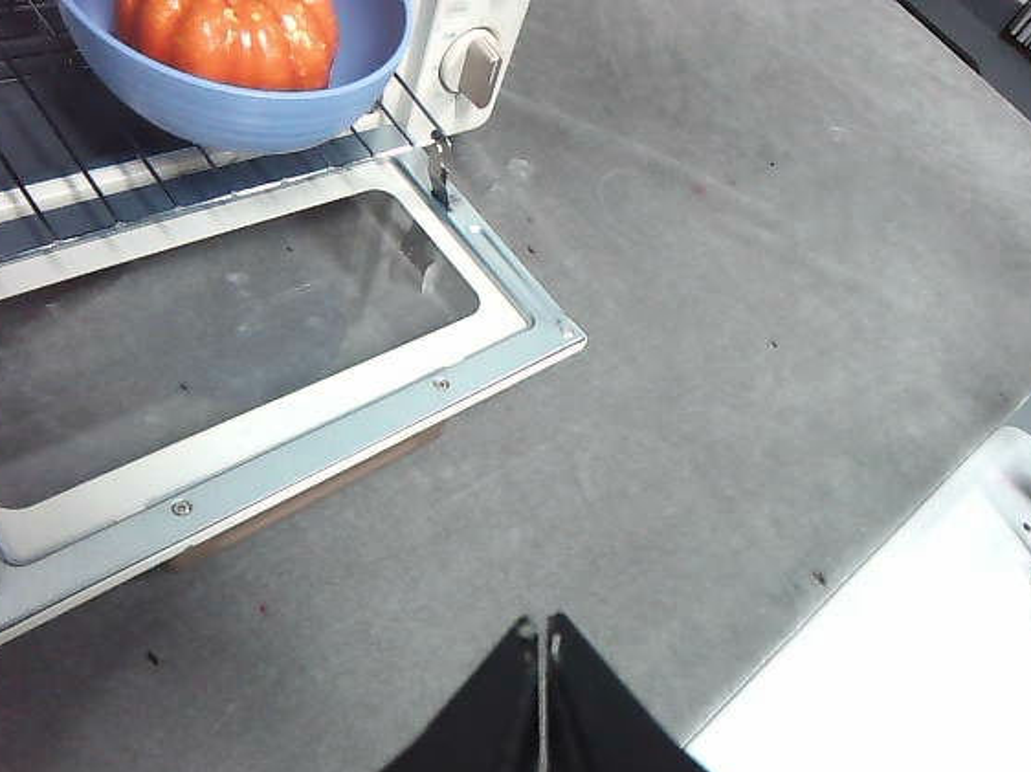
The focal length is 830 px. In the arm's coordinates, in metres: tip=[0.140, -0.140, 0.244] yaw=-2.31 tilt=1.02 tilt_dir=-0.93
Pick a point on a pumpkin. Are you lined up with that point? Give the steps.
Pumpkin: at (230, 37)
Spot straight below the gripper: below the image
Offset right in the image ≈ -0.103 m
Offset up in the image ≈ 0.285 m
Image right, in the arm's axes = (cos(yaw), sin(yaw)) = (cos(-2.31), sin(-2.31)) = (-0.674, -0.739)
Image up, in the arm's axes = (-sin(yaw), cos(yaw)) = (0.739, -0.674)
Move = offset right × image right + offset up × image up = -0.103 × (-0.674, -0.739) + 0.285 × (0.739, -0.674) = (0.280, -0.116) m
Goal = tip + move = (0.140, -0.140) + (0.280, -0.116) = (0.420, -0.256) m
Distance to move = √(0.280² + (-0.116)²) = 0.303 m
Lined up (within 0.02 m)? 0.303 ≥ 0.02, so no
